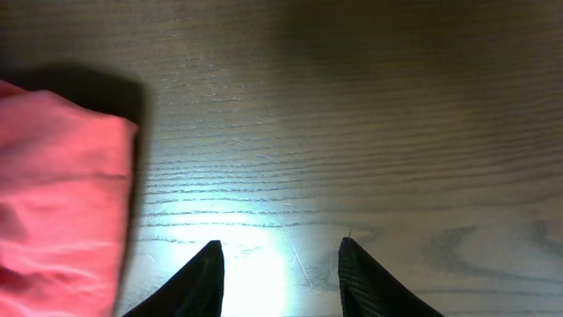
- the red cloth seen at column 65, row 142 left or right of hand: left
- remaining stroke from the jaw tips to the red cloth: 79 millimetres
- Wrist camera up/down from the gripper's centerline toward the red cloth: up
